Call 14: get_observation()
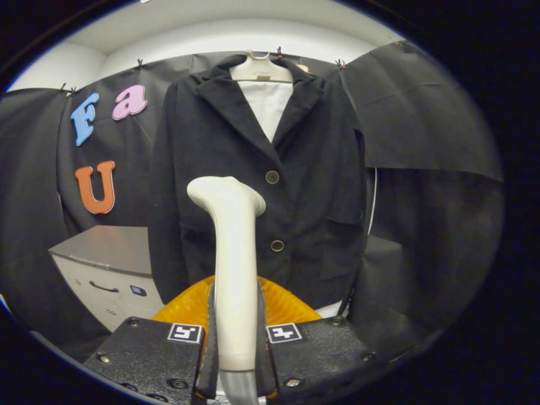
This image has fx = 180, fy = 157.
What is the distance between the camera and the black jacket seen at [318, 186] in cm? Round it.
That's 32 cm.
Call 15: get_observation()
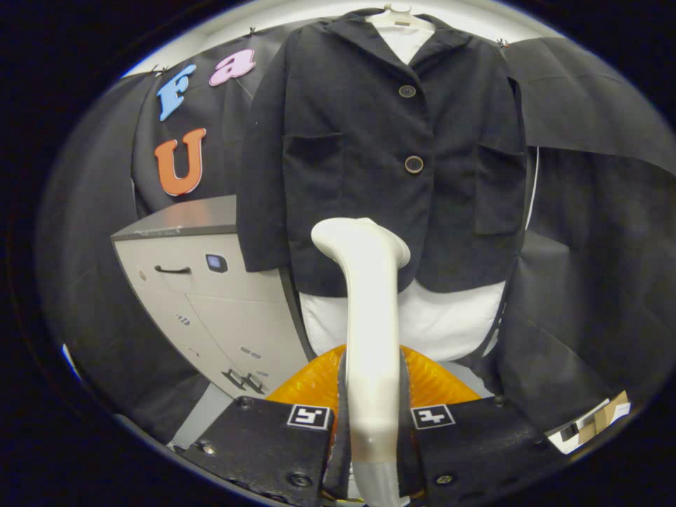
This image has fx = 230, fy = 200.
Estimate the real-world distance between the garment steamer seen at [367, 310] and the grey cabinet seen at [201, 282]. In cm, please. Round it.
Best guess: 39 cm.
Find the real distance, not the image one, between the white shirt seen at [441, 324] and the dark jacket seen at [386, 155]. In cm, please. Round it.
Close to 30 cm.
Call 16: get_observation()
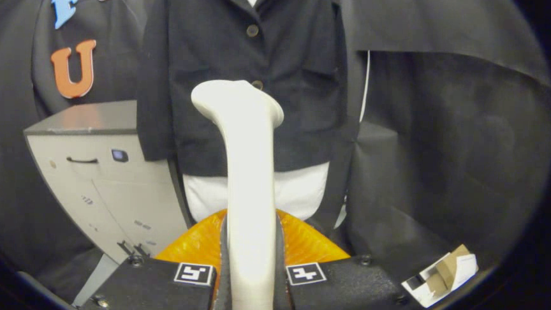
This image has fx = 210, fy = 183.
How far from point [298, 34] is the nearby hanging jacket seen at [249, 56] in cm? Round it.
Somewhere around 12 cm.
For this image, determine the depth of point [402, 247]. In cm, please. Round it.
It's about 84 cm away.
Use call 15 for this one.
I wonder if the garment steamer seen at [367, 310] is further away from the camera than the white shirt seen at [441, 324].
No.
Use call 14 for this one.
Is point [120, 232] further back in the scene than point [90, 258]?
Yes.
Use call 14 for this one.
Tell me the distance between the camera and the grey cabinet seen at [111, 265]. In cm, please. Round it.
Around 27 cm.
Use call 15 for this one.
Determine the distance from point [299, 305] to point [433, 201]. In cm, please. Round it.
It comes to 29 cm.
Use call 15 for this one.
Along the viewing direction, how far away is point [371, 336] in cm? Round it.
Depth: 11 cm.
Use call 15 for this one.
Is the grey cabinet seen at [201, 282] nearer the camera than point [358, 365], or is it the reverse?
Point [358, 365].
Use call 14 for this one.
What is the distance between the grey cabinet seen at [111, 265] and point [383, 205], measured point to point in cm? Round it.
I'd say 111 cm.
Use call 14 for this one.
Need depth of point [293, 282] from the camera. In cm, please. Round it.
It's about 32 cm away.
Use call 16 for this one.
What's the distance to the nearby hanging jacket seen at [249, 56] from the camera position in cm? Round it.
34 cm.
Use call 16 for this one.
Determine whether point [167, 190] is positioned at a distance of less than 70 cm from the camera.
Yes.
